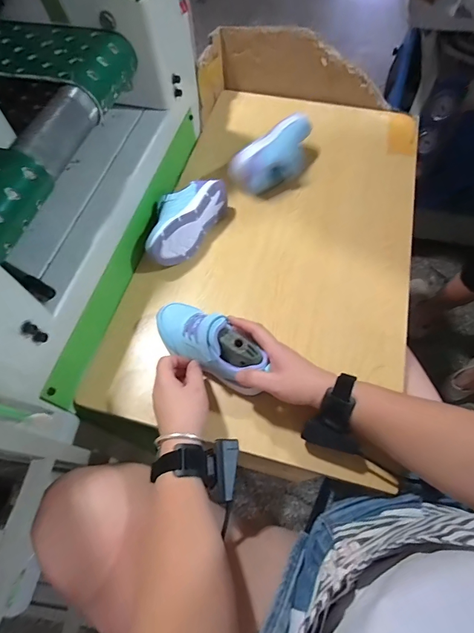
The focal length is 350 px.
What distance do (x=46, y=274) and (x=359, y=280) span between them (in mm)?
496

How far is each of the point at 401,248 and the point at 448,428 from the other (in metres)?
0.369

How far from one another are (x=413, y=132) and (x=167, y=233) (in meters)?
0.616

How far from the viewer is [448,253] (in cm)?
151.5

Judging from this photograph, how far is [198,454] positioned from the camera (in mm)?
405

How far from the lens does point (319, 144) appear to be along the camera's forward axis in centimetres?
76.5

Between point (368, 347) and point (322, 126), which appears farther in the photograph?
point (322, 126)

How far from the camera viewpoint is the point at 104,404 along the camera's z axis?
51.5cm

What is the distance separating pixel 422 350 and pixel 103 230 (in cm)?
127.5

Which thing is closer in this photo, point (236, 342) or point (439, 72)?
point (236, 342)

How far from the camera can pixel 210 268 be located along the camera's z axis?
0.634 m

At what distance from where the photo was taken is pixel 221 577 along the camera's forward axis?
338 mm

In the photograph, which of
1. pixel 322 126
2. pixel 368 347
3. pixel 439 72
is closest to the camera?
pixel 368 347

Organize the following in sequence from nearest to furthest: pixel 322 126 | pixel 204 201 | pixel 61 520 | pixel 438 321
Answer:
pixel 61 520 < pixel 204 201 < pixel 322 126 < pixel 438 321

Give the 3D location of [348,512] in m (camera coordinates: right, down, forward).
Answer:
(0.151, 0.265, 0.471)

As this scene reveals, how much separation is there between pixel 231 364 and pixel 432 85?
1124 millimetres

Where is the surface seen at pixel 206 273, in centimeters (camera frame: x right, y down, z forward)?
(-5.5, -7.7, 62.9)

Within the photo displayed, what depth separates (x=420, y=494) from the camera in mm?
444

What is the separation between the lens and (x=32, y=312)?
0.402 metres

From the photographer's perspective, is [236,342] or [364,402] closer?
[364,402]

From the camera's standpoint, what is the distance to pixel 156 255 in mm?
583

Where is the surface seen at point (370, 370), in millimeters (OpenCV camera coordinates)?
(201, 82, 526)

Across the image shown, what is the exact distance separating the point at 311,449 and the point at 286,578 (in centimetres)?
14.9
